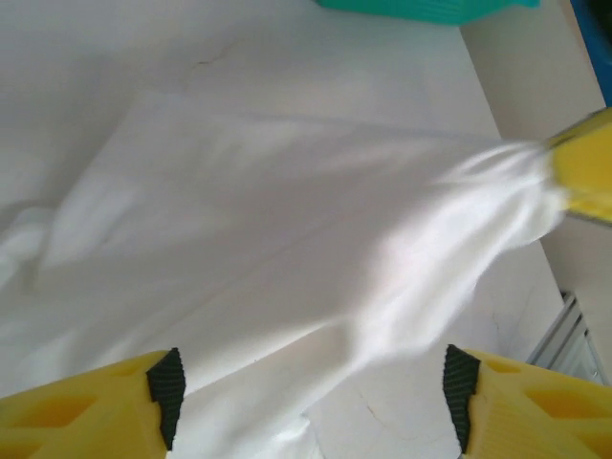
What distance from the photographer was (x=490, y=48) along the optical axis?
0.591m

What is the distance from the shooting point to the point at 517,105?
592mm

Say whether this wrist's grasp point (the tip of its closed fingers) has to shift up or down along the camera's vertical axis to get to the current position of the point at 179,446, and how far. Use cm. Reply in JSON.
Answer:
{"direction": "down", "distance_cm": 11.6}

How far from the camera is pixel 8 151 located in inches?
9.17

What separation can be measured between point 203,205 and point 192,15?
169 millimetres

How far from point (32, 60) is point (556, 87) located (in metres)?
0.634

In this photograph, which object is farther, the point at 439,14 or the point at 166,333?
the point at 439,14

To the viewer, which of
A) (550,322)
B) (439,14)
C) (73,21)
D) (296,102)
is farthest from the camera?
(550,322)

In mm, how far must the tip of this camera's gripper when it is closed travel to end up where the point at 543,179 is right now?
117

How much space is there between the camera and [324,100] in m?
0.392

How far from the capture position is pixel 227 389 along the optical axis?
283 millimetres

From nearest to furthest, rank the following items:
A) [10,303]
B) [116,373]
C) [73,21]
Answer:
[116,373], [10,303], [73,21]

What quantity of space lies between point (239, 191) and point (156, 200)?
2.59 inches

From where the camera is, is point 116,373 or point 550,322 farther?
point 550,322

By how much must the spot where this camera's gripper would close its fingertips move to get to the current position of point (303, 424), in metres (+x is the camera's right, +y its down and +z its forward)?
(-0.004, 0.130, 0.222)

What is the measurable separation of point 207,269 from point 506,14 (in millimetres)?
586

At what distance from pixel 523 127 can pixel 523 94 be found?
52 millimetres

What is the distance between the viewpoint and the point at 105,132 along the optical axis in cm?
26.7

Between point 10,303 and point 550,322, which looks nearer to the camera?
point 10,303

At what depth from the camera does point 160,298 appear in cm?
26.1

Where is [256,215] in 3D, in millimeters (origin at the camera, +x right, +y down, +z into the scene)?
(-40, -11, 305)

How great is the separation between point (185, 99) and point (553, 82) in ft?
1.752

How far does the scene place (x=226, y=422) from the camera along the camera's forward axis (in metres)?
0.279

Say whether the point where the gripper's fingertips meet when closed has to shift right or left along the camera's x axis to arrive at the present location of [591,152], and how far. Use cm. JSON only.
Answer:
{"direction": "right", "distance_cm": 10.2}

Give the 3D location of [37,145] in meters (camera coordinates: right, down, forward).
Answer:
(-0.175, -0.054, 0.242)

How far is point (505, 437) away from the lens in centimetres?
6.6

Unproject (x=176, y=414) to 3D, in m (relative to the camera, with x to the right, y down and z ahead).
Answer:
(-0.032, 0.045, 0.091)
